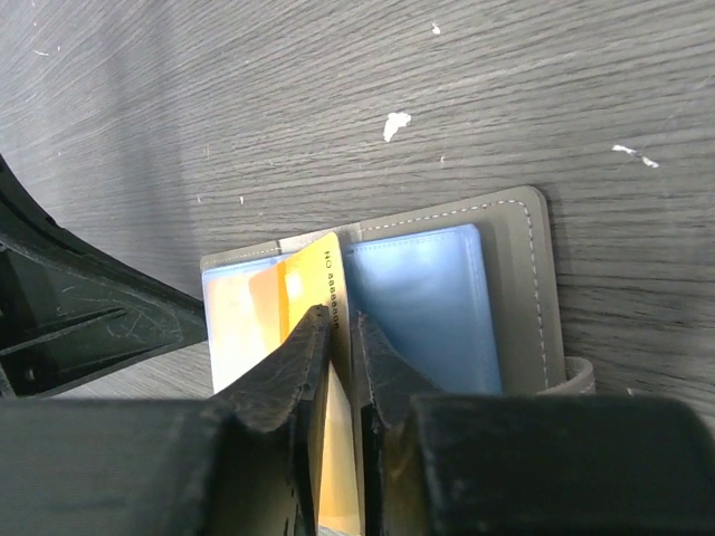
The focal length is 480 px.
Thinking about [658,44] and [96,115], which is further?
[96,115]

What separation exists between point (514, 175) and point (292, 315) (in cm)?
8.3

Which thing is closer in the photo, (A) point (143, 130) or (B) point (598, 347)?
(B) point (598, 347)

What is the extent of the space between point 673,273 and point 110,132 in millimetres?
295

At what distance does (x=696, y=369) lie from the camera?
98mm

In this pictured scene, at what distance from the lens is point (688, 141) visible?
9.5 cm

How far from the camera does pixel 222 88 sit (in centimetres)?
20.0

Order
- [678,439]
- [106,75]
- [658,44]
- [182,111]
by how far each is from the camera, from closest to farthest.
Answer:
1. [678,439]
2. [658,44]
3. [182,111]
4. [106,75]

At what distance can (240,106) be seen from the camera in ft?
0.634

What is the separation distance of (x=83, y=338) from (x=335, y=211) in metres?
0.115

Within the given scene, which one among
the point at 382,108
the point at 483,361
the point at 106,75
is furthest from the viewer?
the point at 106,75

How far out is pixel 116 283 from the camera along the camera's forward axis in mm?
187

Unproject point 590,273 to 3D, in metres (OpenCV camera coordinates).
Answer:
(0.053, 0.001, 0.110)

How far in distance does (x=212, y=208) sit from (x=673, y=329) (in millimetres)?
179

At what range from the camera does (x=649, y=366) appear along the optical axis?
0.103m

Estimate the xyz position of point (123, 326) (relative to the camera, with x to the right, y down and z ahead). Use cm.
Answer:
(-9.4, 2.3, 19.1)

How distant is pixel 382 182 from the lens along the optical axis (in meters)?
0.148

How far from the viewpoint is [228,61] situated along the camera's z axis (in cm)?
19.6

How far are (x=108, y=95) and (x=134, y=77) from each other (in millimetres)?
37

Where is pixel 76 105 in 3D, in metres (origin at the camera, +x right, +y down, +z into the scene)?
(-0.189, -0.109, 0.319)

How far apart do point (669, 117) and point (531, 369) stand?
6.2 centimetres

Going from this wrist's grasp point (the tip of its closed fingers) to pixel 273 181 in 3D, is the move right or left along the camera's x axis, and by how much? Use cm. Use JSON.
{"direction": "left", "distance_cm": 2.7}

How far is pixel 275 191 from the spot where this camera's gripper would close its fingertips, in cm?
6.3

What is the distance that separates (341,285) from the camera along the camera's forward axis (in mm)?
142

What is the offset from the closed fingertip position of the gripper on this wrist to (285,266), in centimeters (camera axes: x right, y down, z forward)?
(-1.9, -1.8, 1.4)

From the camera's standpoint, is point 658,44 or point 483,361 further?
point 483,361

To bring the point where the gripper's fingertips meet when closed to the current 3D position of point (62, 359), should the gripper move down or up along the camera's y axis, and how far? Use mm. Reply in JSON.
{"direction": "down", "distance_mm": 19}
